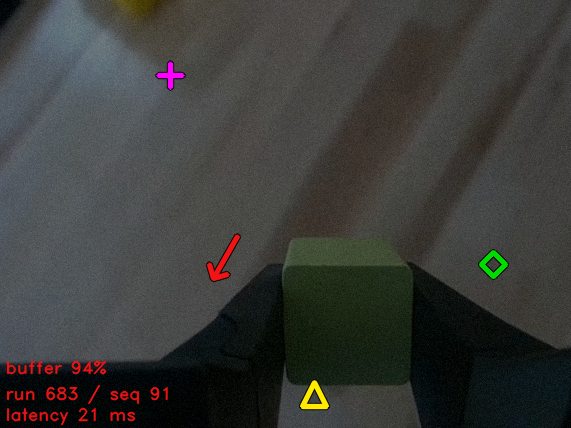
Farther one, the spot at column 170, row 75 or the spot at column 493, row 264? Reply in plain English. The spot at column 170, row 75, I'd say.
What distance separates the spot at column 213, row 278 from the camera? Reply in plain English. 0.249 m from the camera.
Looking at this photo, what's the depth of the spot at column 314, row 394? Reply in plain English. Roughly 0.215 m.
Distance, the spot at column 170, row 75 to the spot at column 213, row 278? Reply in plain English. My estimate is 0.162 m.
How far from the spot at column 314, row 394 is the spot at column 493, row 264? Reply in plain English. Best guess: 0.124 m.
